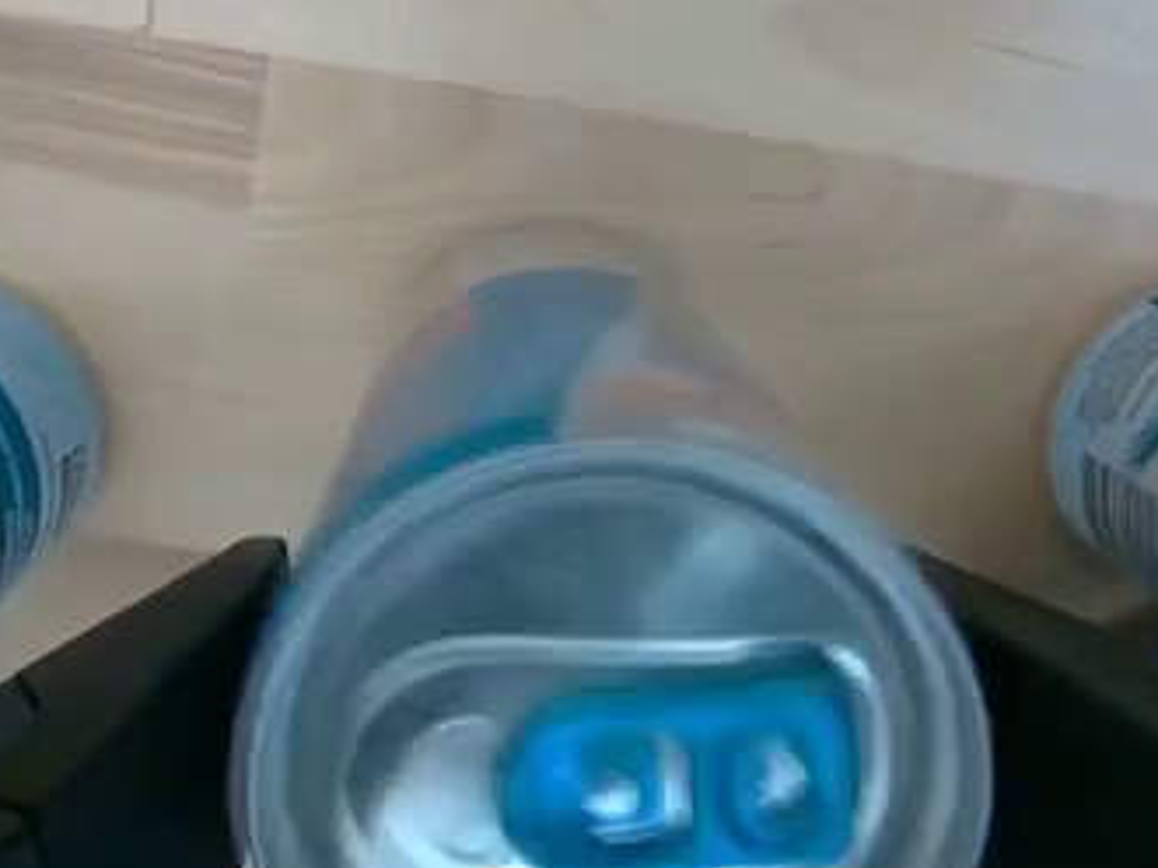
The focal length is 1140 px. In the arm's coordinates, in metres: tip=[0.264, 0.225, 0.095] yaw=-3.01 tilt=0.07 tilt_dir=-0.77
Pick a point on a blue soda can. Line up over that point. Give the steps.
Blue soda can: at (613, 729)
Spot straight below the gripper: (581, 575)
Error right in the image ≈ 0.001 m
Error up in the image ≈ 0.004 m
Image right, in the arm's axes = (cos(yaw), sin(yaw)) = (cos(-3.01), sin(-3.01)) = (-0.991, -0.131)
Image up, in the arm's axes = (-sin(yaw), cos(yaw)) = (0.131, -0.991)
Move = error right × image right + error up × image up = 0.001 × (-0.991, -0.131) + 0.004 × (0.131, -0.991) = (0.000, -0.004) m
Target = tip + move = (0.264, 0.225) + (0.000, -0.004) = (0.264, 0.221) m
Length of the move = √(0.000² + (-0.004)²) = 0.004 m
Lined up before the move (within 0.02 m)? 0.004 < 0.02, so yes
